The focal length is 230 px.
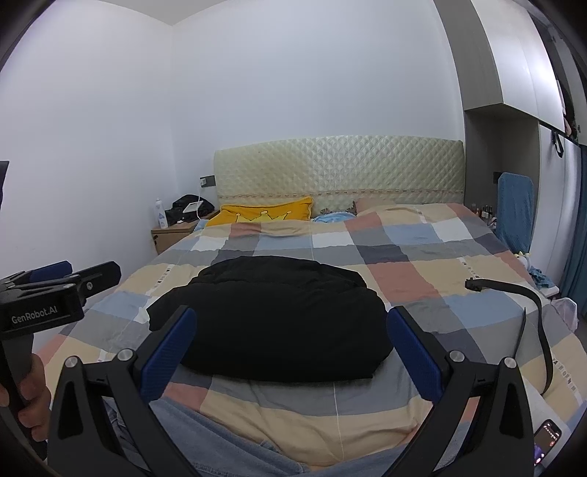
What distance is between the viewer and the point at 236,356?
0.37 metres

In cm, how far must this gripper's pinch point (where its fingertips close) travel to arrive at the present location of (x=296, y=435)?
31.7

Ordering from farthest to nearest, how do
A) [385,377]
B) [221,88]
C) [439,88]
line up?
[221,88] > [439,88] > [385,377]

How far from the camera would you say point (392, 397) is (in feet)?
1.01

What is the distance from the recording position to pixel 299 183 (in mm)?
1417

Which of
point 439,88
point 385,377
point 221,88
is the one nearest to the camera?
point 385,377

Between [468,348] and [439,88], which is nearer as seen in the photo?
[468,348]

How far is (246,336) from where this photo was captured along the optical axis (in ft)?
1.24

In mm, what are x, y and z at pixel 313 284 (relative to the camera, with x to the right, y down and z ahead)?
(47, 90, 471)

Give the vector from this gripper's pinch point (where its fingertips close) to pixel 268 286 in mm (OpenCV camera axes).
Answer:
(-46, 53, 314)

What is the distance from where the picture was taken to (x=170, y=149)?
1603mm

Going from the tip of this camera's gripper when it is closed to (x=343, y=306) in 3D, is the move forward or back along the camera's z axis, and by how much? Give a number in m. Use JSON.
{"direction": "forward", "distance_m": 0.285}

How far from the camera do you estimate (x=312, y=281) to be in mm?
483

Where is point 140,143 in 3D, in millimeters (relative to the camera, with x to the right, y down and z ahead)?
(-1100, -721, 1271)

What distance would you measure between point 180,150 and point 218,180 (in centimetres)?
52.8

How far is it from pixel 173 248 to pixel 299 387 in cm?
102.5

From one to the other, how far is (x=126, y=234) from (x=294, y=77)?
156.5 cm

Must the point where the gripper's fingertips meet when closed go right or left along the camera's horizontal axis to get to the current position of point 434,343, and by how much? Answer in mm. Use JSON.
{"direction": "right", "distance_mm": 58}

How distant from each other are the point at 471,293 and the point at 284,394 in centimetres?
61.9

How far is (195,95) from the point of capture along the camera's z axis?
141.3 centimetres

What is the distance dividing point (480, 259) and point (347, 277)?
63.9 cm

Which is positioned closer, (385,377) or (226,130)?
(385,377)

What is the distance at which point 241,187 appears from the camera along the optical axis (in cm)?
151.1

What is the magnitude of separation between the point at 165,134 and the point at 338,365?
1.95 m

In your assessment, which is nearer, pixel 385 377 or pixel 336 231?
pixel 385 377

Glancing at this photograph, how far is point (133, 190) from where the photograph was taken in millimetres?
1283

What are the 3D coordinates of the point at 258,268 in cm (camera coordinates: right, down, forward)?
(-8.3, 6.7, 56.6)
